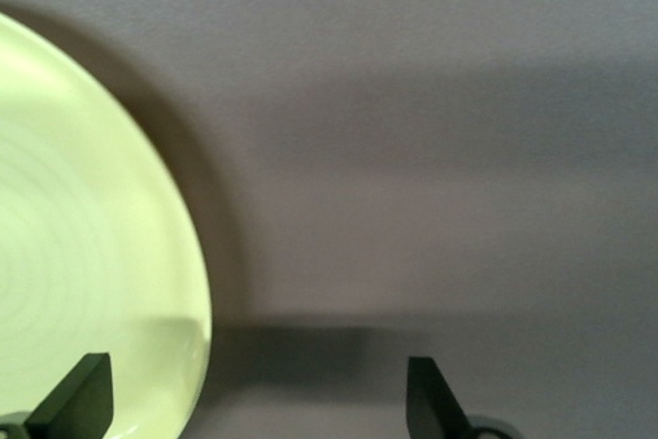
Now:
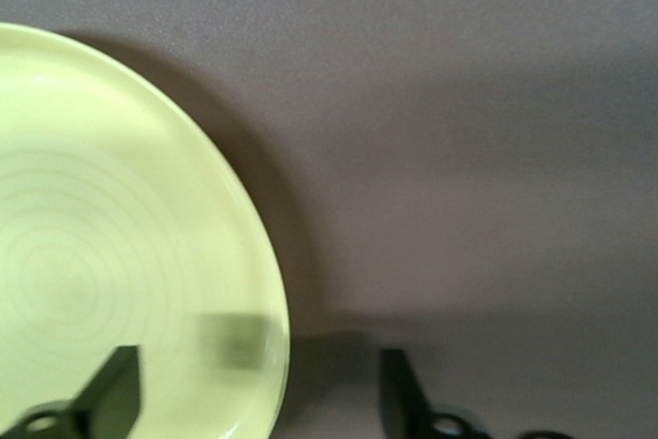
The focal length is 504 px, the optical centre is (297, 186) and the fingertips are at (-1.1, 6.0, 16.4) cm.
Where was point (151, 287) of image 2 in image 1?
[68, 269]
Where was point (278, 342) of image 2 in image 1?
[199, 327]
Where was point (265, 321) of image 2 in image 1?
[187, 307]
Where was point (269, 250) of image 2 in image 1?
[192, 233]
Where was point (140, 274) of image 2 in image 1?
[58, 255]
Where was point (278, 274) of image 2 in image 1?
[200, 258]
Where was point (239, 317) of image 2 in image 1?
[161, 302]
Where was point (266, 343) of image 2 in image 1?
[187, 329]
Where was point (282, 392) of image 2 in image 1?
[200, 380]
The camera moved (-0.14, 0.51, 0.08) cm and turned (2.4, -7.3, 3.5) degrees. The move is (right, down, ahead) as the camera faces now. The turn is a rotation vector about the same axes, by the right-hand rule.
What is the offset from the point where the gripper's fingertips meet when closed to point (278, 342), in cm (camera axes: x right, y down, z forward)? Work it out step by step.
Same point in image 1: (199, 327)
Lens distortion: small
Without the rotation = (199, 327) rotated by (-2.4, 7.3, -3.5) degrees = (273, 351)
Parallax in y = 351 - 342 = 9 px, too small to triangulate
Estimated depth ≈ 15.7 cm
Right of the camera = (x - centre x) * depth / focal length = (278 - 297) * 15.7 / 504 = -0.6 cm
Down from the camera = (y - centre y) * depth / focal length = (342 - 186) * 15.7 / 504 = 4.9 cm
From the fingertips = (right, down, depth) - fingertips = (-0.6, 4.9, 15.7) - (-1.1, 6.0, 16.4) = (0.5, -1.1, -0.7) cm
If I closed now, would that point be between the fingertips? maybe
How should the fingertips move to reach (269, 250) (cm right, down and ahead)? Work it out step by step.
Same point in image 1: (192, 233)
Lens distortion: small
Without the rotation = (192, 233) rotated by (-2.4, 7.3, -3.5) degrees = (261, 258)
Parallax in x = 261 - 269 = -8 px, too small to triangulate
Estimated depth ≈ 14.9 cm
Right of the camera = (x - centre x) * depth / focal length = (269 - 297) * 14.9 / 504 = -0.8 cm
Down from the camera = (y - centre y) * depth / focal length = (250 - 186) * 14.9 / 504 = 1.9 cm
From the fingertips = (right, down, depth) - fingertips = (-0.8, 1.9, 14.9) - (-1.1, 6.0, 16.4) = (0.3, -4.1, -1.5) cm
If I closed now, would that point be between the fingertips? no
